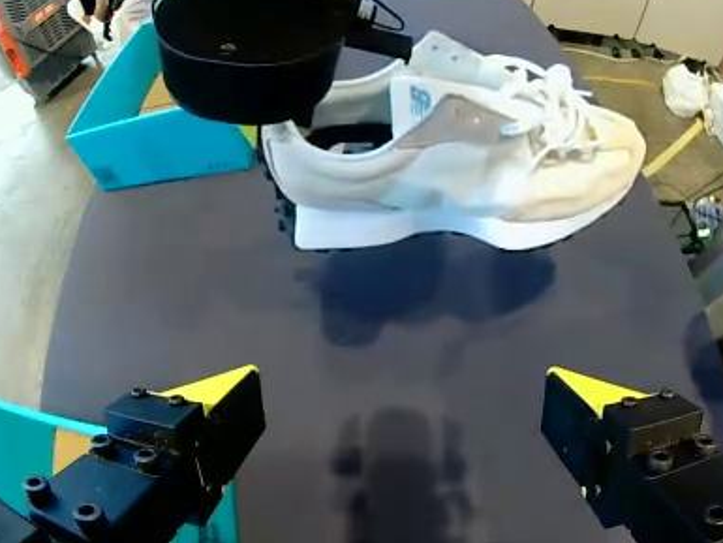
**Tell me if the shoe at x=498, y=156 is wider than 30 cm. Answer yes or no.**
No.

